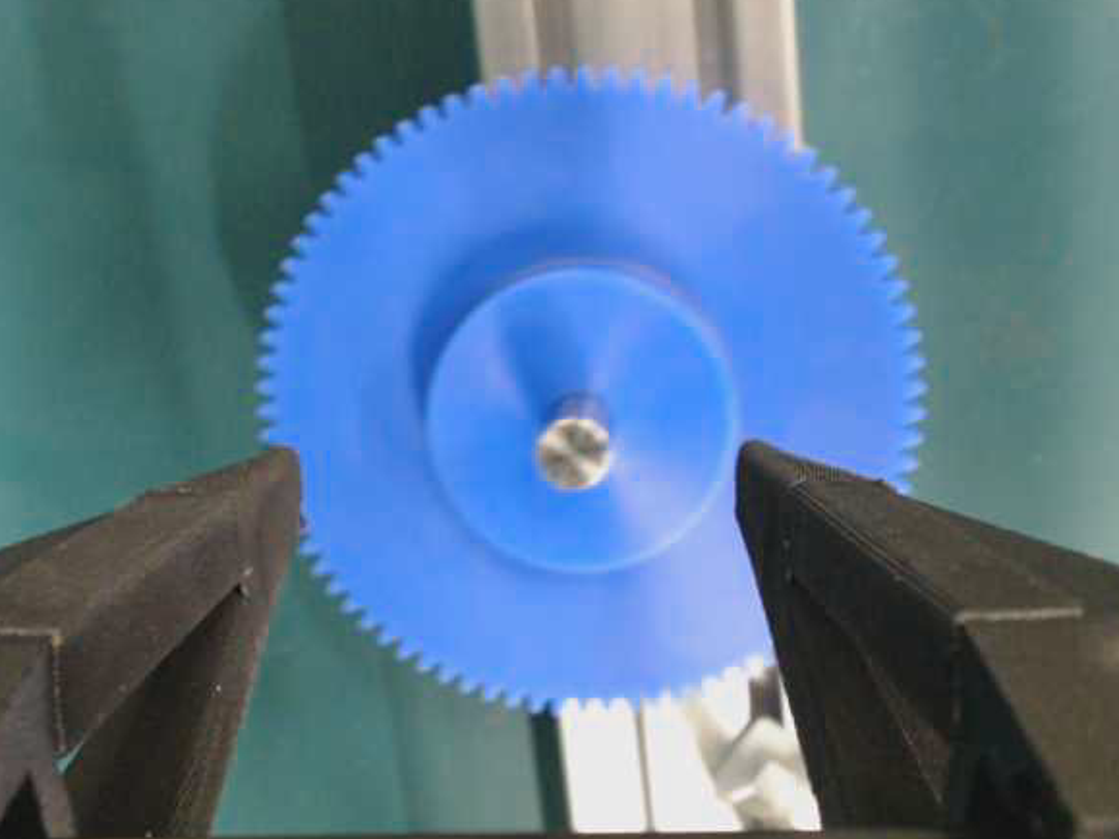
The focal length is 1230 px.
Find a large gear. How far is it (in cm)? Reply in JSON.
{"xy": [571, 260], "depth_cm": 21.8}
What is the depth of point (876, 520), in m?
0.123
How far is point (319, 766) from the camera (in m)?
0.309
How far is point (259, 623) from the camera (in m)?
0.149
